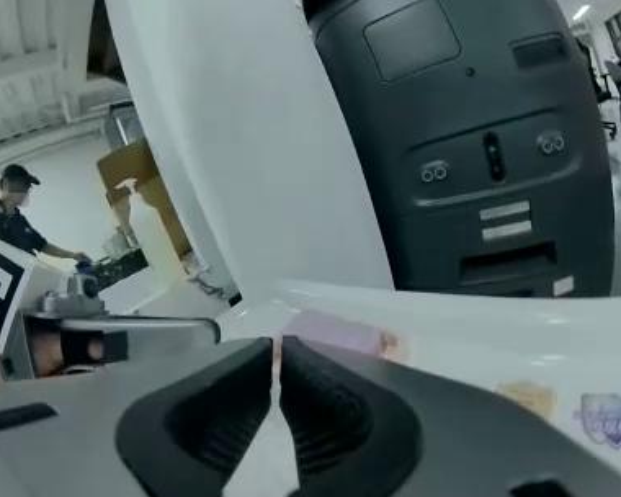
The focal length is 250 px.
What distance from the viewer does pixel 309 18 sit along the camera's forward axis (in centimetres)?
42.3

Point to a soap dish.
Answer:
(334, 331)

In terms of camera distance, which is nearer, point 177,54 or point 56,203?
point 177,54

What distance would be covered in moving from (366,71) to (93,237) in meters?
3.578

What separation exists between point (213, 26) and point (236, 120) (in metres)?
0.139

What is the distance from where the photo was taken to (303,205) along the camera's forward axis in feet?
1.152

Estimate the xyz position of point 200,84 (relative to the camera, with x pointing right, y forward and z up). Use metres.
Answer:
(-0.152, 0.279, 0.230)

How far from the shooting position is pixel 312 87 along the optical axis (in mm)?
372

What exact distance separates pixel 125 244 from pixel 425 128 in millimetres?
1502

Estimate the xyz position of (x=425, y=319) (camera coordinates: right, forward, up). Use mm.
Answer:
(99, 205, -62)

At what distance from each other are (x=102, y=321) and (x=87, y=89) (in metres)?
3.268

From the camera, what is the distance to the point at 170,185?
108.2 cm

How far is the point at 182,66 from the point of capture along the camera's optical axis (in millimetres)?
278

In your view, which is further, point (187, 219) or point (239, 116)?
point (187, 219)

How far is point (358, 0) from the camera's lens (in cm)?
34.6

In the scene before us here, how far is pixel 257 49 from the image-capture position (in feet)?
0.942

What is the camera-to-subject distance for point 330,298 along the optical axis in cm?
28.3

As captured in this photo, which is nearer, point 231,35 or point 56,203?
point 231,35
